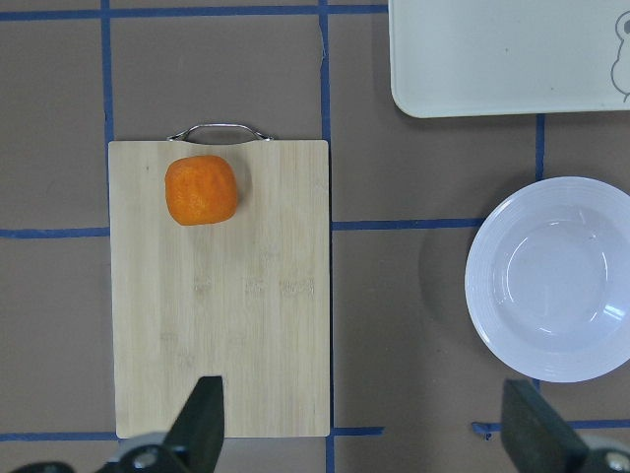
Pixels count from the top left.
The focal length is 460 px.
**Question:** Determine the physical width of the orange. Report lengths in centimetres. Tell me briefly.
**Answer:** Somewhere near 6.8 centimeters.

